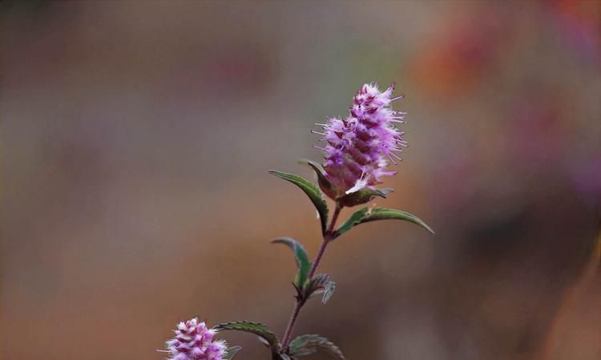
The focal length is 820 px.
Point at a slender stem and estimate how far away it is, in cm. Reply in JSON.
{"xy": [310, 274], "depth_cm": 21.9}
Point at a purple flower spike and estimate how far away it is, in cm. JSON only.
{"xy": [363, 142], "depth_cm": 20.8}
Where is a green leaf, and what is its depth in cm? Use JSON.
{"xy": [379, 216], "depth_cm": 21.4}
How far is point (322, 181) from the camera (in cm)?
21.3
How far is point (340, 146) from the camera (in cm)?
21.0
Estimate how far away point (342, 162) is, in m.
0.208
